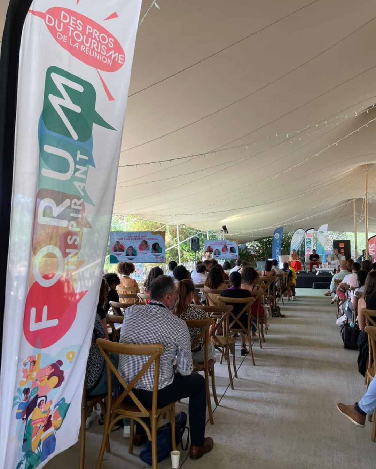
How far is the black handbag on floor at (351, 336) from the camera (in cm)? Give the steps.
Endpoints: (348, 323), (348, 350)
Real size: about 32.4 cm
Size in the image = 350 - 323 = 27 px
Focal length: about 400 px
Depth = focal length * real size / size in the image = 400 * 32.4 / 27 = 480.0 cm
